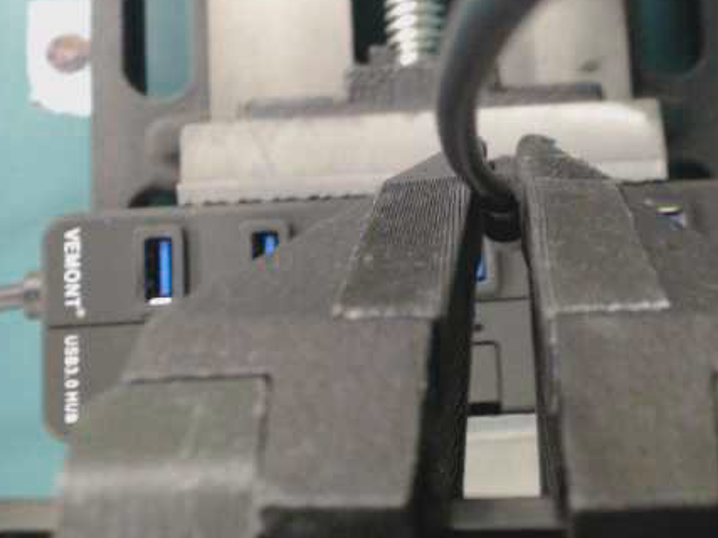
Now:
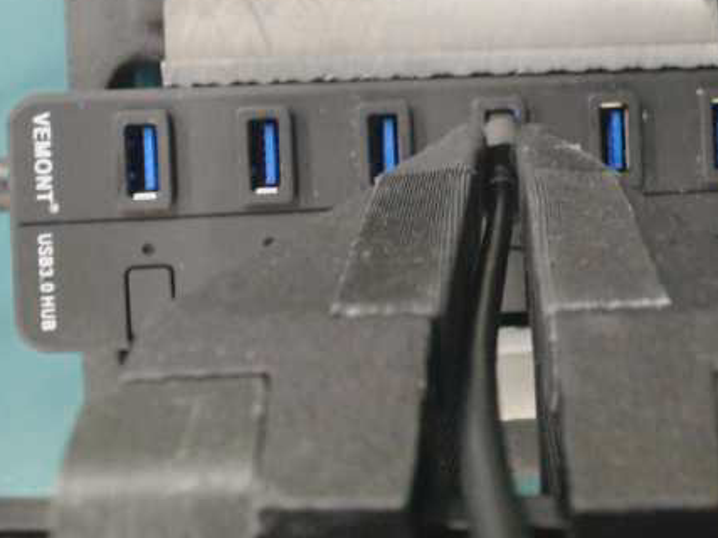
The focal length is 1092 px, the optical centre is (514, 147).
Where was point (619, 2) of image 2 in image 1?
[575, 126]
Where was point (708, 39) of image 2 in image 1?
[654, 156]
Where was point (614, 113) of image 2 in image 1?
hidden
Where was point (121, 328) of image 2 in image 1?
hidden
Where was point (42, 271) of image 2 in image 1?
[68, 369]
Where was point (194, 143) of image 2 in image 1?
[204, 254]
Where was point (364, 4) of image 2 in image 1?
[354, 131]
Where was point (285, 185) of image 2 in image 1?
hidden
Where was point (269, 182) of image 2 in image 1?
hidden
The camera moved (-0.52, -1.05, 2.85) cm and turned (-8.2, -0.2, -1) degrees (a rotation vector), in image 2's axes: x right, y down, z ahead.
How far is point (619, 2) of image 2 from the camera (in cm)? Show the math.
In image 1: (575, 126)
Lens distortion: small
Without the rotation = (575, 126) rotated by (8.2, 0.2, 1) degrees = (581, -31)
Parallax in x = 581 - 619 = -38 px
Pixels from centre = 581 - 514 = 67 px
Depth = (focal length * move right - pixels from centre * move ahead) / parallax = (1092 * (-0.52) - 67 * 2.85) / (-38) = (-567.84 - 190.95) / (-38) = -758.79 / (-38) = 20.0 cm
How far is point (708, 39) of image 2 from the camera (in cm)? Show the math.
In image 1: (654, 156)
Lens distortion: small
Without the rotation = (654, 156) rotated by (8.2, 0.2, 1) degrees = (660, 1)
Parallax in x = 660 - 708 = -48 px
Pixels from centre = 660 - 514 = 146 px
Depth = (focal length * move right - pixels from centre * move ahead) / parallax = (1092 * (-0.52) - 146 * 2.85) / (-48) = (-567.84 - 416.1) / (-48) = -983.94 / (-48) = 20.5 cm
